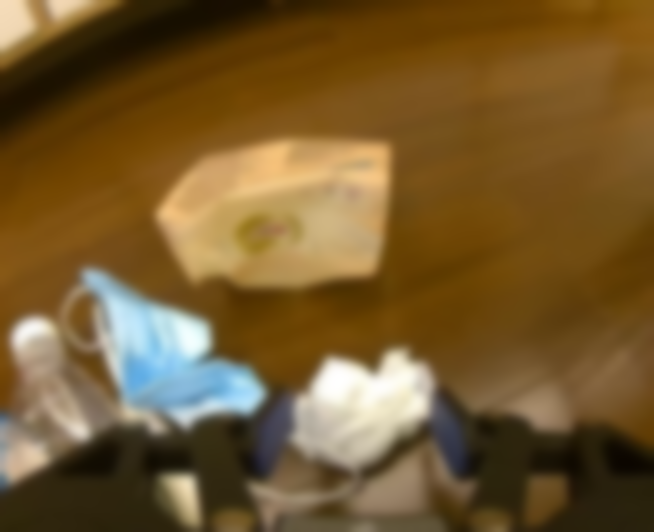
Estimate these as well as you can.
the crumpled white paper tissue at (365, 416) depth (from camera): 6.3in
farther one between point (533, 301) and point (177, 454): Point (533, 301)
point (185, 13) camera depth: 25.4in
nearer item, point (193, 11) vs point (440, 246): Point (440, 246)
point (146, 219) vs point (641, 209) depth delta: 2.4in
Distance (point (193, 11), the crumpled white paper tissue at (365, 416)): 29.2in
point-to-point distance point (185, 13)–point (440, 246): 26.2in
